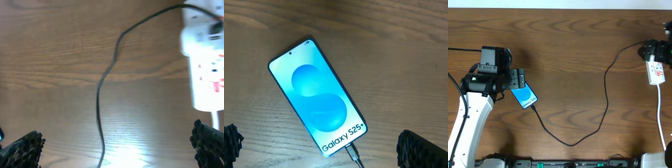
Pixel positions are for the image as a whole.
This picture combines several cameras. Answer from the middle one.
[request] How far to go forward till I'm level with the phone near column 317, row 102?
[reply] Something like 139 mm.
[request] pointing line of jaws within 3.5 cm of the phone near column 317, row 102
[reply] No
